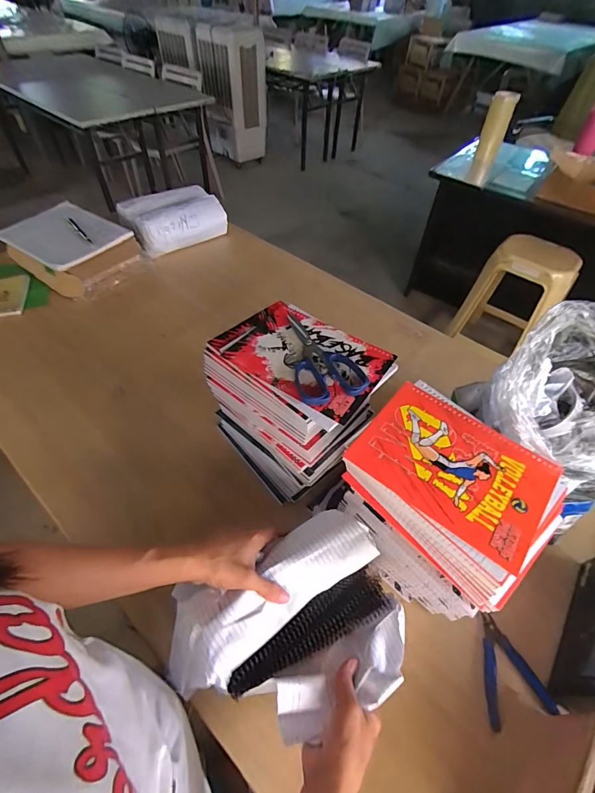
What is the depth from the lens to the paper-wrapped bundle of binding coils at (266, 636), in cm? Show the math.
Opposite edges: (182, 697), (385, 592)
Real size parallel to the image plane ≈ 25.9 cm
Size in pixels = √((385 − 182)² + (697 − 592)²) = 229 px
Focal length ≈ 380 px
Distance = focal length × real size / size in pixels = 380 × 25.9 / 229 = 43.0 cm
